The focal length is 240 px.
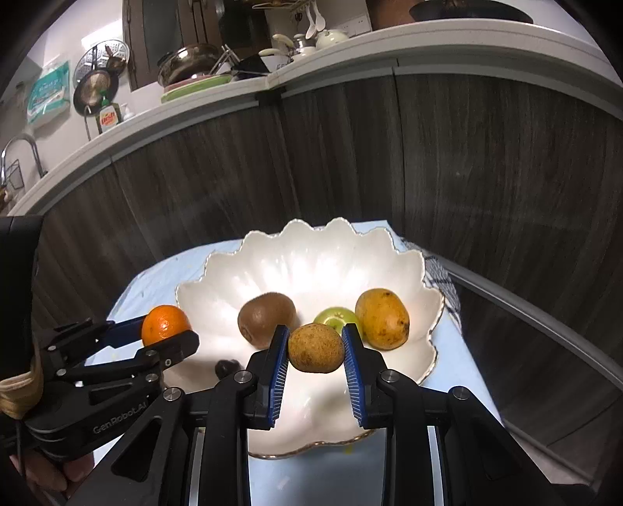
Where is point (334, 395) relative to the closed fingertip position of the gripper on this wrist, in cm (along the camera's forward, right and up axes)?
(6.4, 1.6, -7.8)

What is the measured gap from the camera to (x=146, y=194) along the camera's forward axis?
1.475ft

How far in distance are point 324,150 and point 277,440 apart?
1.753 ft

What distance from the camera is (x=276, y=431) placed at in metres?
0.159

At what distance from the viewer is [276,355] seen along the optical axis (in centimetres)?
9.0

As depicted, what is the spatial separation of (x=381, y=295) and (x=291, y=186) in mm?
557

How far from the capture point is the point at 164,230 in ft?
1.687

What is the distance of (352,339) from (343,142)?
0.447 meters

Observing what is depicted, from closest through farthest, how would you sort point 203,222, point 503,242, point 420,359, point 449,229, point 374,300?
point 420,359 → point 374,300 → point 503,242 → point 449,229 → point 203,222

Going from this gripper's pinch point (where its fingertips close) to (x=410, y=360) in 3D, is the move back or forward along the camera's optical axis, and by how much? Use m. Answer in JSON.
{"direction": "forward", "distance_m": 0.045}

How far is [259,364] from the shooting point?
0.280ft

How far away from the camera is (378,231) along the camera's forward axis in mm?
280

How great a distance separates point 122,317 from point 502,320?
2.255 feet

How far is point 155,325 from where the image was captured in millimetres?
145

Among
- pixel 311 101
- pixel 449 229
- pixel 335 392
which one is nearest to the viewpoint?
pixel 335 392

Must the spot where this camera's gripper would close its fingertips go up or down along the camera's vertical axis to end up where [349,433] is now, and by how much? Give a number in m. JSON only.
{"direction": "down", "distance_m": 0.066}

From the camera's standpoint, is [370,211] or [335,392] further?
[370,211]

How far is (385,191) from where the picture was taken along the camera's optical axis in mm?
425

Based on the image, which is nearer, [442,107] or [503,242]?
[442,107]

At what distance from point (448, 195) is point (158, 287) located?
0.532 meters

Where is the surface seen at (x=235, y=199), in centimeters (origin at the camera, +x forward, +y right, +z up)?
(60.3, -21.3, 18.4)

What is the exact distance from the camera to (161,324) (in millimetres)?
146

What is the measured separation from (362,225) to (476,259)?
0.213 m

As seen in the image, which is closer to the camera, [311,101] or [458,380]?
[458,380]

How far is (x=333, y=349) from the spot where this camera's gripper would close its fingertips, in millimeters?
28

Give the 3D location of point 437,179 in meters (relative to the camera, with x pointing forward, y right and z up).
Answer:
(0.320, 0.190, 0.137)

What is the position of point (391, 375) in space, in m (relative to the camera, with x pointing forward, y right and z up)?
(0.075, 0.027, -0.037)
